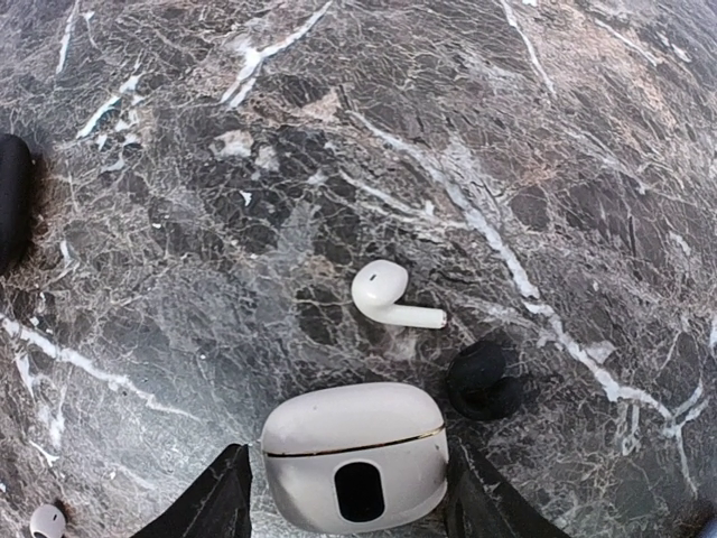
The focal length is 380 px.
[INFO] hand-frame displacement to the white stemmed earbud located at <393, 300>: 1.3 cm right, 3.0 cm up, 3.6 cm forward
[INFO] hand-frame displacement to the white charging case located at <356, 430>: 0.2 cm right, 0.8 cm up, 0.6 cm forward
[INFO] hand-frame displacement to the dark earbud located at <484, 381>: 4.0 cm right, 1.2 cm up, 1.9 cm forward
